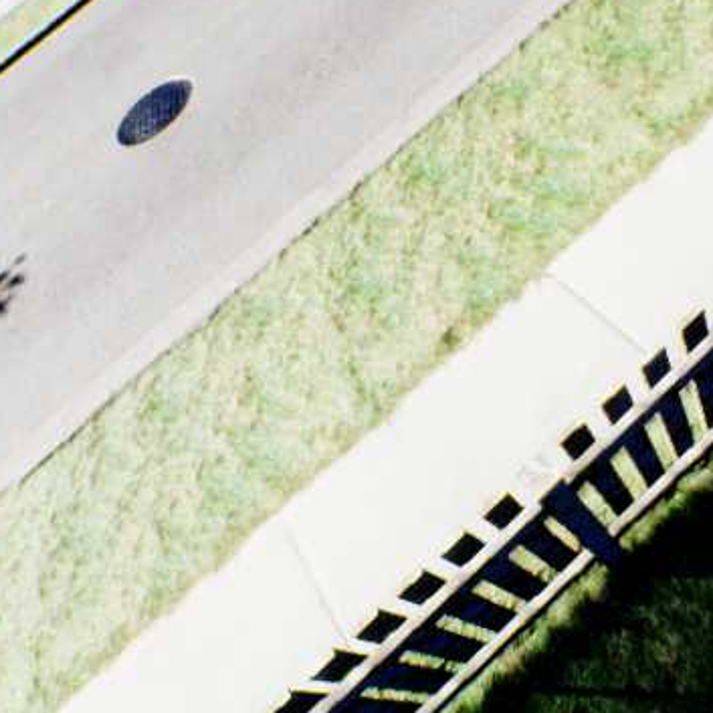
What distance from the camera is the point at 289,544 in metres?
4.08

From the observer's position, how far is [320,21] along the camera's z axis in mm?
7224

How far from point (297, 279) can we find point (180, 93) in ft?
13.7

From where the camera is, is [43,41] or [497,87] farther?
[43,41]

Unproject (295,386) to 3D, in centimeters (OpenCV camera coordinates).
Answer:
(-38, 19, 463)

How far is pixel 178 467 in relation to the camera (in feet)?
15.9

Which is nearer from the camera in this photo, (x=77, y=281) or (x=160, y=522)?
(x=160, y=522)

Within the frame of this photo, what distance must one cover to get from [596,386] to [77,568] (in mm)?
3693

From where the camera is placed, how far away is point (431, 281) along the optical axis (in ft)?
14.5

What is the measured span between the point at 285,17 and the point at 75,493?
5.74m

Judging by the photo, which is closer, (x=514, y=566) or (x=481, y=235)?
(x=514, y=566)

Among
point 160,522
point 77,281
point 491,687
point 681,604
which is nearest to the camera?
point 681,604

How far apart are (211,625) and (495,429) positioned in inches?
79.5

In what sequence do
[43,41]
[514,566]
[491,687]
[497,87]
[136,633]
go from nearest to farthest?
1. [514,566]
2. [491,687]
3. [136,633]
4. [497,87]
5. [43,41]

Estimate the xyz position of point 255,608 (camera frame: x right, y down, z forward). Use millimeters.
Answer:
(-530, 1423, 4003)

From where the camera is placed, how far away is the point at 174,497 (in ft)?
15.5

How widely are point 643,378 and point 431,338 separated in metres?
2.07

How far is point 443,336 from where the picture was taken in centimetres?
416

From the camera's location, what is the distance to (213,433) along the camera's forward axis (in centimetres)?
484

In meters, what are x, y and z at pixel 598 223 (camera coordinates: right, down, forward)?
(1.58, -0.86, 3.92)

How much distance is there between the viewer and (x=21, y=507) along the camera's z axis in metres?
5.53

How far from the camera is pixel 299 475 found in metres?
4.26

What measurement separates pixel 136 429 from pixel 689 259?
13.5ft
